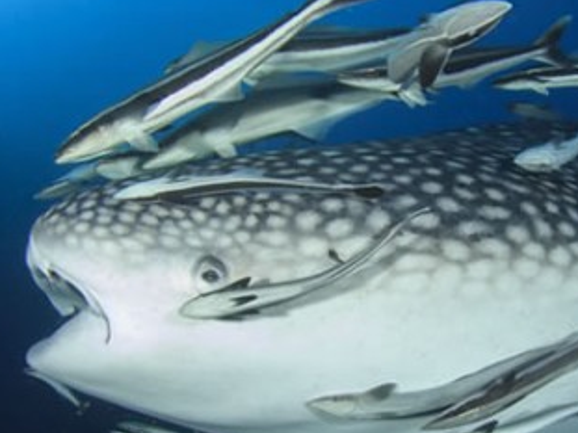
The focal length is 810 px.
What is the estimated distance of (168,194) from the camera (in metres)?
2.82

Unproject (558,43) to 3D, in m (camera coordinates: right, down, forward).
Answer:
(1.33, -0.86, 3.86)

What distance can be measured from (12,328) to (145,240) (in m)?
20.5

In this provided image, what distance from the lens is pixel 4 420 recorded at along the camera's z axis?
16.2 meters

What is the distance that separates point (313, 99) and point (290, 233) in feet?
4.06

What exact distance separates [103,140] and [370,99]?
1.21 meters

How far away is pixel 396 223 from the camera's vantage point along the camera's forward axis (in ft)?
9.26

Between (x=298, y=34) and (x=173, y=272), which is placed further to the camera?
(x=298, y=34)

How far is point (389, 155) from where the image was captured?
11.1 ft

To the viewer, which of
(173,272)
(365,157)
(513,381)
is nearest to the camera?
(513,381)

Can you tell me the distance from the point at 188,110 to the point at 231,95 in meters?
0.21

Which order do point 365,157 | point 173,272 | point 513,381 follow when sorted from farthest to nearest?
point 365,157 → point 173,272 → point 513,381

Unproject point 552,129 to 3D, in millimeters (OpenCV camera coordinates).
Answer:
(1564, -520, 4628)

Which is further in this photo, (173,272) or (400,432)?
(400,432)

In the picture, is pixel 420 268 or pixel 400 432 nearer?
pixel 420 268

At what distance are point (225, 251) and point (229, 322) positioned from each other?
25 centimetres

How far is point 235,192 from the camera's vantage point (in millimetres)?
2942

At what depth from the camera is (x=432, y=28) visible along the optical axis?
295cm

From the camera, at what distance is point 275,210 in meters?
2.89

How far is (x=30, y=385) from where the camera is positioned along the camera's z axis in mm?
18065

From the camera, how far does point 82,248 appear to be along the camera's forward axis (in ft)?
9.20

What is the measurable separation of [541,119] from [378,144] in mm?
1929

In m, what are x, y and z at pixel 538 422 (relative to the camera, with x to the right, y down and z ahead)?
(0.94, 0.79, 2.98)
